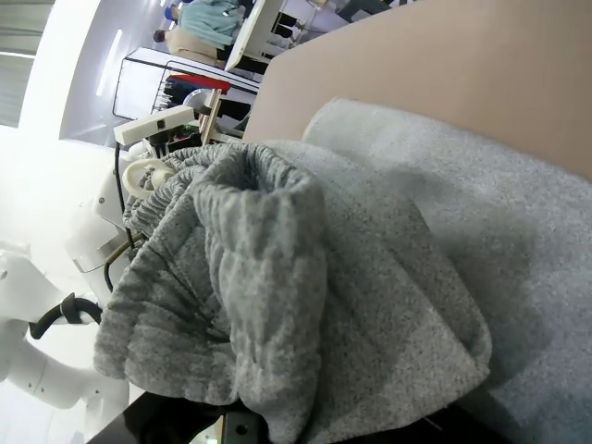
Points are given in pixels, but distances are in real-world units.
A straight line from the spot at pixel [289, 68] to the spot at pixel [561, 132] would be 17.6 inches long.
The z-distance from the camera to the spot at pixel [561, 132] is 3.7 inches.
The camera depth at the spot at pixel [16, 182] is 120.2 inches.
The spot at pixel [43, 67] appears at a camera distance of 106.7 inches.
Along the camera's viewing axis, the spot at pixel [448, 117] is 6.1 inches out.
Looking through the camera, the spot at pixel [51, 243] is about 137.5 inches away.
